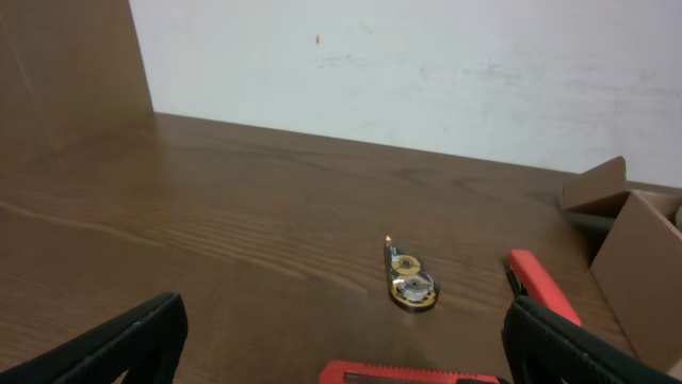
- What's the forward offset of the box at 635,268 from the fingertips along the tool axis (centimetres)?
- 17.1 cm.
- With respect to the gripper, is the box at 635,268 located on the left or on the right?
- Right.
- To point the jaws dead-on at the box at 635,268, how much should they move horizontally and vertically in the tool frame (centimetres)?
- 25.7 cm right; 12.0 cm down.
